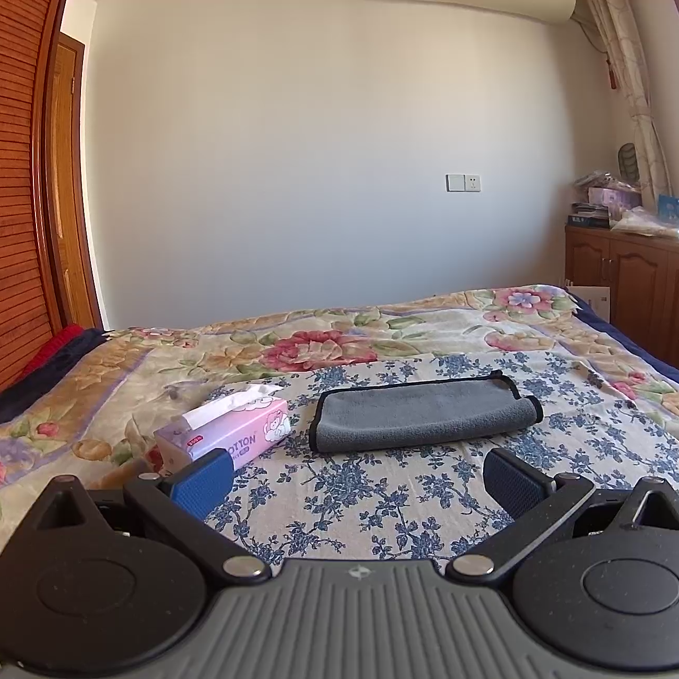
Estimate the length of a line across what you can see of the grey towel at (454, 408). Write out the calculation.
Physical span: about 29.7 cm
Opposite edges: (311, 425), (537, 399)
Span in pixels = sqrt((537 - 311)^2 + (425 - 399)^2) = 227 px
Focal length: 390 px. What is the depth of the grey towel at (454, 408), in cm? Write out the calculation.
Depth = focal length * physical span / span in pixels = 390 * 29.7 / 227 = 51.0 cm
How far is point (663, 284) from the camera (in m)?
1.163
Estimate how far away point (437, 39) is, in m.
1.449
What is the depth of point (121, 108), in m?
1.424
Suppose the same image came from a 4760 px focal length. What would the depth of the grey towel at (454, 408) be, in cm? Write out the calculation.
Depth = focal length * physical span / span in pixels = 4760 * 29.7 / 227 = 622.8 cm
